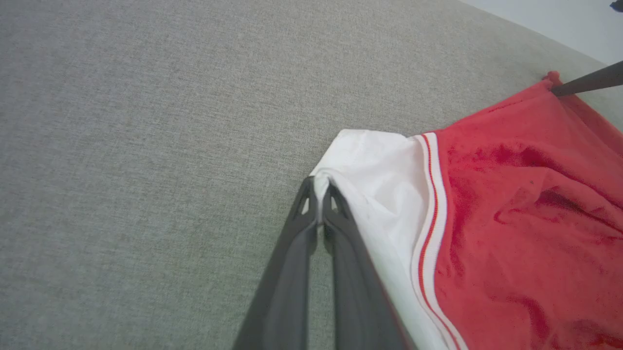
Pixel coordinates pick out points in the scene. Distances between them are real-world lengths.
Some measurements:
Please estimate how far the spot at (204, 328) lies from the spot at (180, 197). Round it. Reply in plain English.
Looks like 7 cm.
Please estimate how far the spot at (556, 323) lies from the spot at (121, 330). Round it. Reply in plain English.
Looks like 25 cm.
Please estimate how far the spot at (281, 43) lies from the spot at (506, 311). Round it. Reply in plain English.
Looks like 24 cm.
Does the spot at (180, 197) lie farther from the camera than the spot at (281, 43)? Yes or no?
No.
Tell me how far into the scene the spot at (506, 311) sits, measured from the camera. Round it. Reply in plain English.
I'd say 14 cm.
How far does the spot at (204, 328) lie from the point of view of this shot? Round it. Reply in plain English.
The depth is 12 cm.
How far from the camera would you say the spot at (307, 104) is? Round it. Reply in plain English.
17 cm.
